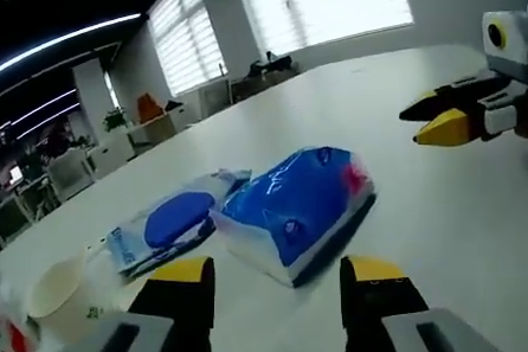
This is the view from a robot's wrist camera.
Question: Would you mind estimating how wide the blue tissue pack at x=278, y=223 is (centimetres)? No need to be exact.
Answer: I'd put it at 8 centimetres.

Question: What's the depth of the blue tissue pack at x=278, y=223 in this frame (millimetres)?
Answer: The blue tissue pack at x=278, y=223 sits about 173 millimetres away.

